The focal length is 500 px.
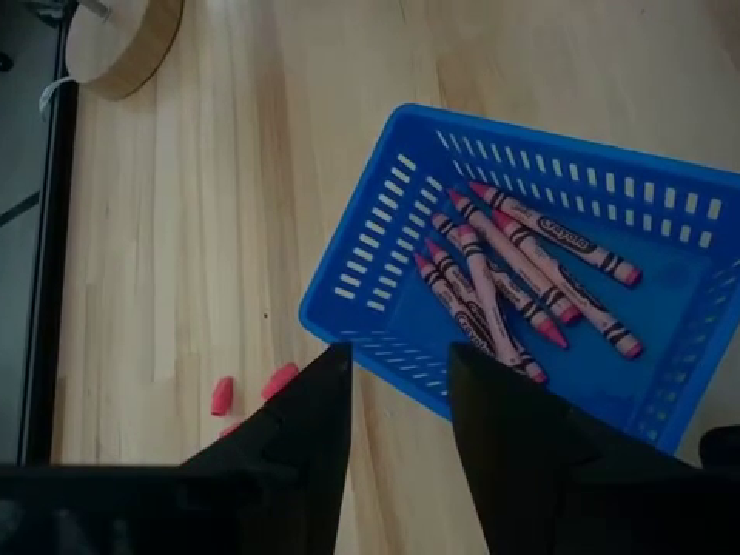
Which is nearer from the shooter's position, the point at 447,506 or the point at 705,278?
the point at 705,278

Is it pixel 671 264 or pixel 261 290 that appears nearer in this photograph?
pixel 671 264

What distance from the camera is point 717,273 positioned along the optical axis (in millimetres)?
185

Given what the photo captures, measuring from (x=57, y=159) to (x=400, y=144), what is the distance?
42.6cm

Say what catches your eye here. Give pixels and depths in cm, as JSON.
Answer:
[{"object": "blue baskets", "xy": [668, 230], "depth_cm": 19.9}]

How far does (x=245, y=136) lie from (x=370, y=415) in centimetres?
22.7

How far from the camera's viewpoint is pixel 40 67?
271.2 cm

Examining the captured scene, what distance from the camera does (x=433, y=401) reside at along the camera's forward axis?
0.616 feet

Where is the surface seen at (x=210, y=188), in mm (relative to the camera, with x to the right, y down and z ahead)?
(-121, -67, 377)

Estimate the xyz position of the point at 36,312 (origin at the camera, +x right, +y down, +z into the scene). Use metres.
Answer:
(-0.300, 0.031, 0.441)

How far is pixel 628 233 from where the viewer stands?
216 millimetres

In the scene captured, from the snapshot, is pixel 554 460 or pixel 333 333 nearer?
pixel 554 460

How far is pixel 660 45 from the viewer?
0.23 metres

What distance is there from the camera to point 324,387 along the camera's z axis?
81 mm

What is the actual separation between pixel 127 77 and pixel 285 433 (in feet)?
1.60

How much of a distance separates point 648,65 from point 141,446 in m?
0.39

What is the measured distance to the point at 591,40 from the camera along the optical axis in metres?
0.25

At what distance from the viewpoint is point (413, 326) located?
260 millimetres
